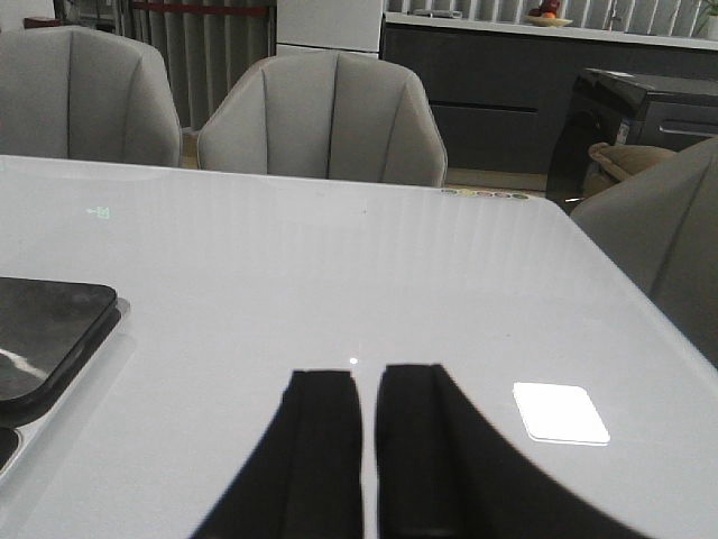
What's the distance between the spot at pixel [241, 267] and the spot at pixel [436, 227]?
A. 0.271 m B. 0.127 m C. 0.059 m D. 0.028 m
A.
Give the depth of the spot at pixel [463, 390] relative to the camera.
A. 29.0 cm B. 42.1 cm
B.
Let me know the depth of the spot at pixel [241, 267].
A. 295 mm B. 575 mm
B.
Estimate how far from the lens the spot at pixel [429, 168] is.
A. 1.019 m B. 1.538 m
A.
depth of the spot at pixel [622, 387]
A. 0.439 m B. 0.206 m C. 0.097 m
A.
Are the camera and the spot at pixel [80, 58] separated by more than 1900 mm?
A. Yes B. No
B.
